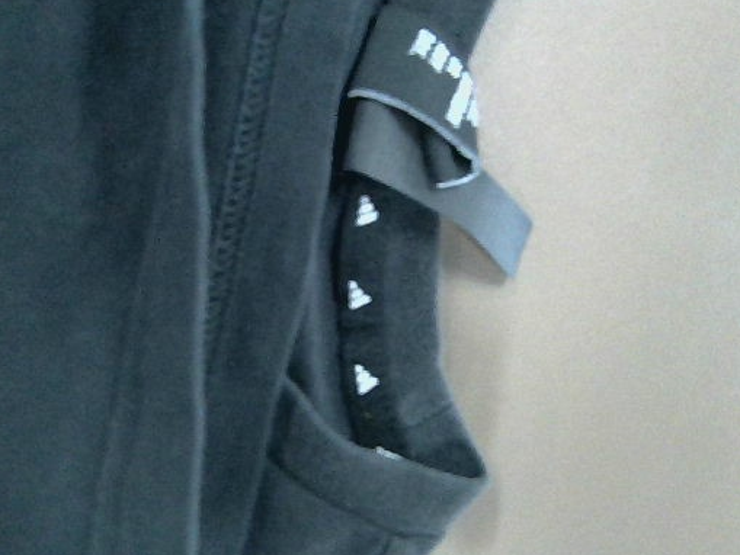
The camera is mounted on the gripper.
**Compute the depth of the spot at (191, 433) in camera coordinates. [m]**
Approximately 0.133 meters

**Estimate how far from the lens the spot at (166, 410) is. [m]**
Approximately 0.131 meters

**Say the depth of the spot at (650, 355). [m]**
Approximately 0.187 meters

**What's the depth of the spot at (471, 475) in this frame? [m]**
Approximately 0.155 meters

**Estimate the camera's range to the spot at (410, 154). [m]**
Approximately 0.142 meters

